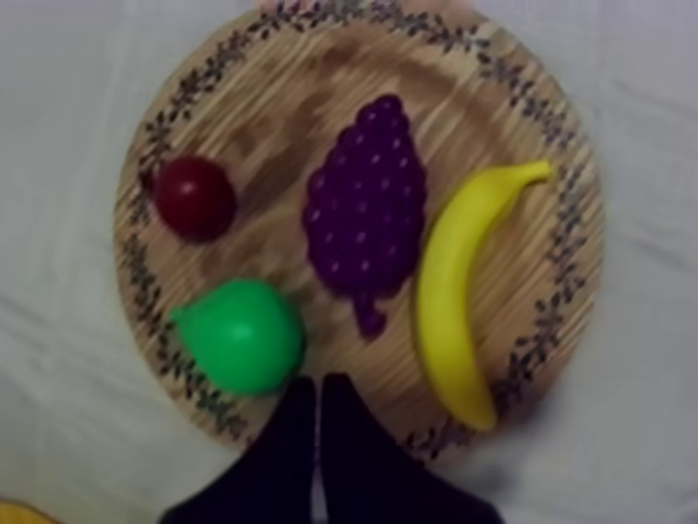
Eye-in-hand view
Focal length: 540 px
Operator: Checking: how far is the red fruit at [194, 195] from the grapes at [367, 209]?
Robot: around 108 millimetres
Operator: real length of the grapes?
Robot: around 124 millimetres
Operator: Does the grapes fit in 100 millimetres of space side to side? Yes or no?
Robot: yes
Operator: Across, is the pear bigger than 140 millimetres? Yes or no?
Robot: no
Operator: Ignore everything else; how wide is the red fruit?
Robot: around 48 millimetres
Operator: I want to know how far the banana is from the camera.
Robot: around 289 millimetres
